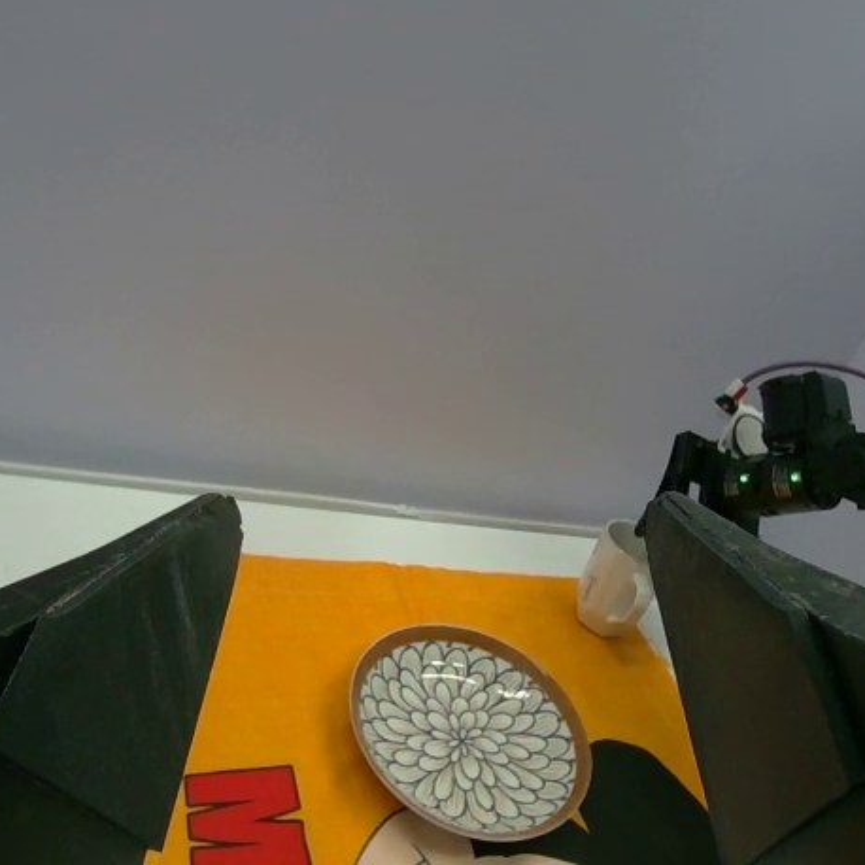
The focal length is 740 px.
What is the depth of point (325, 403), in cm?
80.1
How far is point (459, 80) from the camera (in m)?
0.66
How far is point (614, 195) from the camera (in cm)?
77.2
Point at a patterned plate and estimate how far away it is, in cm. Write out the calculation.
Location: (463, 728)
Edge pixels: (379, 643), (559, 823)
Apparent span = sqrt((559 - 379)^2 + (823 - 643)^2) = 255 px
Real span ≈ 20.2 cm
Distance = focal length * real span / apparent span = 740 * 20.2 / 255 = 58.6 cm
